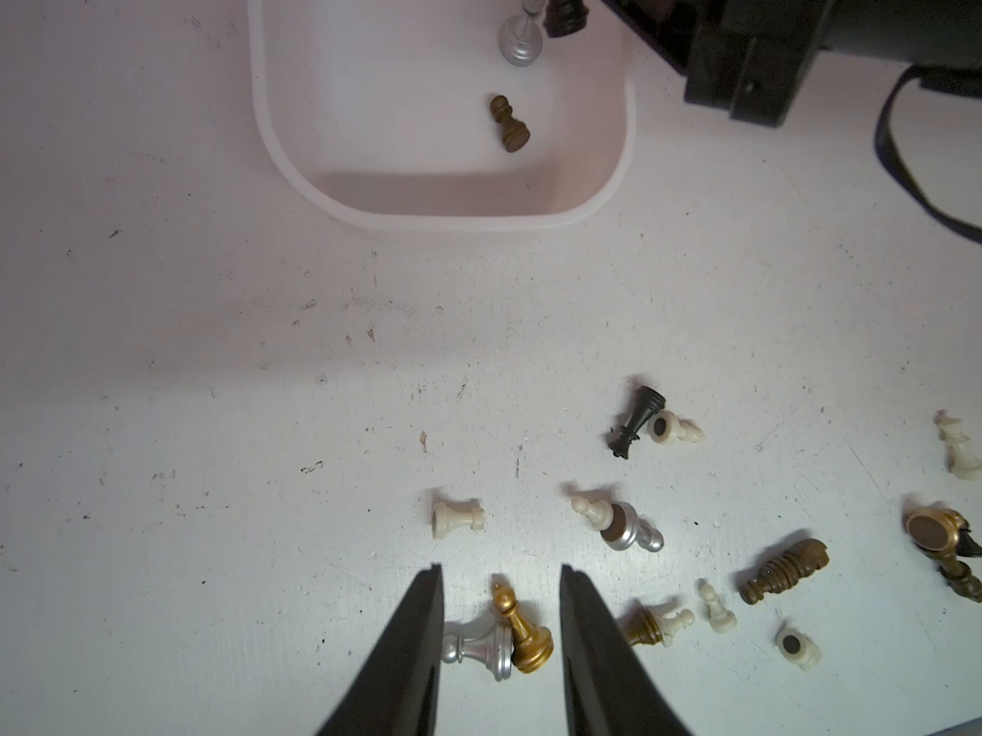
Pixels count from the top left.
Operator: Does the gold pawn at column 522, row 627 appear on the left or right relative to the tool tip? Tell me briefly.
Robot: Right for the gold pawn at column 522, row 627.
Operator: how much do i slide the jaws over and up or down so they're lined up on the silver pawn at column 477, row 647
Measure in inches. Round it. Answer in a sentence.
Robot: 0 inches to the left and 6 inches down should do it.
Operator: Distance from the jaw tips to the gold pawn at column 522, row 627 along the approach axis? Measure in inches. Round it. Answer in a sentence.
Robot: That'd be 3 inches.
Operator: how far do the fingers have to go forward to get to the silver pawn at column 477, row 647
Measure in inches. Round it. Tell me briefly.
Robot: Looks like 3 inches.
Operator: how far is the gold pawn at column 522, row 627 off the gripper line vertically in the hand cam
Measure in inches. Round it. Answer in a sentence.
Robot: Moving 5 inches down aligns it.
